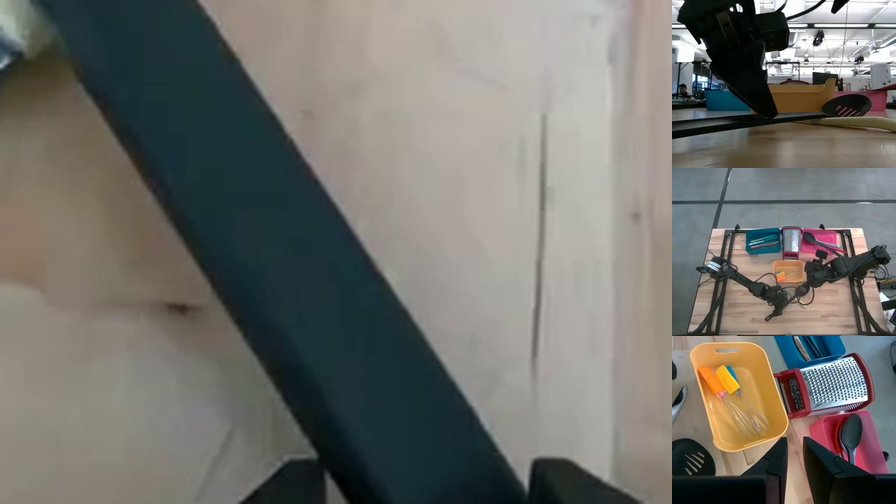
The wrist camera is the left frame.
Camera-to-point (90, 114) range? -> Approximately 11.8 cm.
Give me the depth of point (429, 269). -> Approximately 12.4 cm.
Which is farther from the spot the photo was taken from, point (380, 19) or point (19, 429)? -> Point (380, 19).
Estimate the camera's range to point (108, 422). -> Approximately 10.9 cm.
